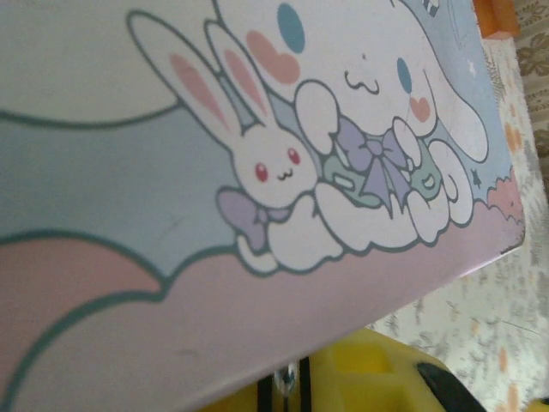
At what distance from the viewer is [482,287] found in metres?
0.292

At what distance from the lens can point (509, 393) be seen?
298 millimetres

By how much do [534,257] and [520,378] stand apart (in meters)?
0.168

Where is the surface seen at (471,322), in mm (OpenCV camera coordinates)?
(156, 93, 266)

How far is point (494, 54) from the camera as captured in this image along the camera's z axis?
0.434m

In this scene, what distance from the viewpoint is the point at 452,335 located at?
0.794ft

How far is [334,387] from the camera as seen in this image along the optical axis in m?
0.057

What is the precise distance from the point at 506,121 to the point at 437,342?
1.112 ft

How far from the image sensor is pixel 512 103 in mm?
459

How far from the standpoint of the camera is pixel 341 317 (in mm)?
60

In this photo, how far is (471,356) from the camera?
0.257m

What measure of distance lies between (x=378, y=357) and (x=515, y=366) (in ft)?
1.127

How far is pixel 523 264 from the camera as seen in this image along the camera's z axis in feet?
1.253

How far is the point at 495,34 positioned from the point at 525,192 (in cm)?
20.5

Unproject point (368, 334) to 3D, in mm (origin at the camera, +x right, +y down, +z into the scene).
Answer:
(20, 28, 74)

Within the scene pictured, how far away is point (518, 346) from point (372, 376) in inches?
14.48

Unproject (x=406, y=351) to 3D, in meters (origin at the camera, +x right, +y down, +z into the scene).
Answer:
(0.026, 0.030, 0.068)
